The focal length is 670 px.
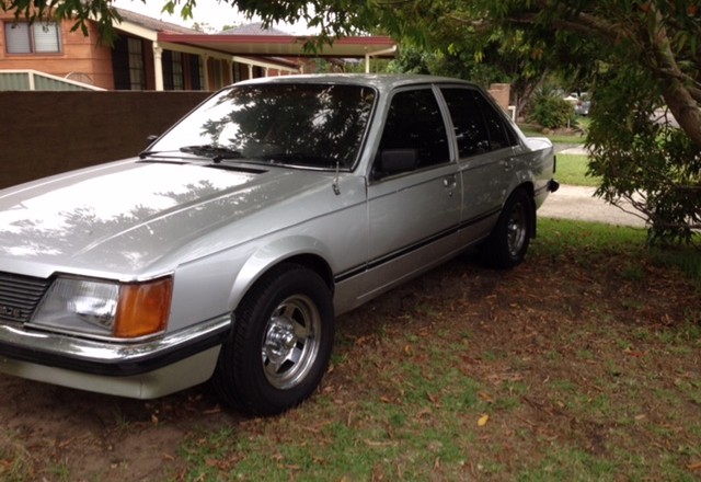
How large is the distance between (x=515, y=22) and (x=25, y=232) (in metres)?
3.99

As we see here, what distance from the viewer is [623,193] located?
6.31 metres

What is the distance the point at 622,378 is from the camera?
4.06m

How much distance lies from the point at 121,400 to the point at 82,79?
1407 cm

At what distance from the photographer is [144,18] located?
763 inches

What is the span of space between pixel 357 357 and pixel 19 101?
4.61 m

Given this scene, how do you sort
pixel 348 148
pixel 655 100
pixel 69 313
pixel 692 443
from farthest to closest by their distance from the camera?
1. pixel 655 100
2. pixel 348 148
3. pixel 692 443
4. pixel 69 313

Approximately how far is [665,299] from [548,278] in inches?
38.2

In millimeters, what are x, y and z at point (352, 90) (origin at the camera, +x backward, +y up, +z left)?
(-4559, 1018, -11)

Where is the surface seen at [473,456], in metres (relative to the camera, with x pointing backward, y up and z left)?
(-3.21, -1.02, -0.59)

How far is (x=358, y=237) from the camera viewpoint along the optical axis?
3947 millimetres

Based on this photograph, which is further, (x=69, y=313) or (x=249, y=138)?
(x=249, y=138)

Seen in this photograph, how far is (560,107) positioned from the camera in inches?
923

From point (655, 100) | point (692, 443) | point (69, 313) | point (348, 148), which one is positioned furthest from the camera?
point (655, 100)

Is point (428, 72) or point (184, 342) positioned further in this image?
point (428, 72)

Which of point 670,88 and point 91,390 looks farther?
point 670,88

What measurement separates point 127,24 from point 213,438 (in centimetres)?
1428

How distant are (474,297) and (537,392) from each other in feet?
5.58

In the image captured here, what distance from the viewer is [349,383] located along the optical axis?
12.8 ft

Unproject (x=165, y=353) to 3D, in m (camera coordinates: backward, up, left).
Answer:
(-2.84, -0.47, 0.78)

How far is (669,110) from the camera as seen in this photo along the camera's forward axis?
554 cm

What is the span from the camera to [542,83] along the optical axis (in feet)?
77.7

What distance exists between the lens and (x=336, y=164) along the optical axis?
4051 mm
